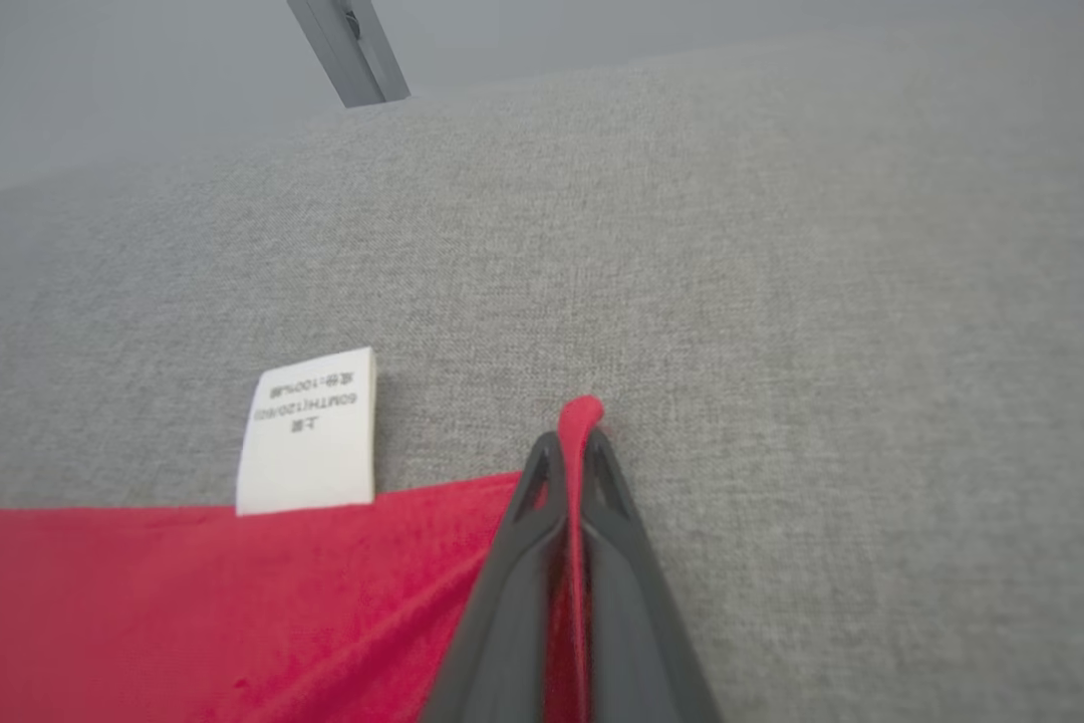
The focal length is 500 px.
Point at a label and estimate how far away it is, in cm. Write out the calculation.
Position in the image: (309, 431)
Opposite edges: (305, 360), (305, 508)
Apparent span = 508 - 360 = 148 px
Physical span ≈ 3.0 cm
Distance = focal length · physical span / apparent span = 500 · 3.0 / 148 = 10.1 cm
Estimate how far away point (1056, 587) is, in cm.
6.6
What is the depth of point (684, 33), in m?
0.392
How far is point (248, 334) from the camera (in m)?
0.122
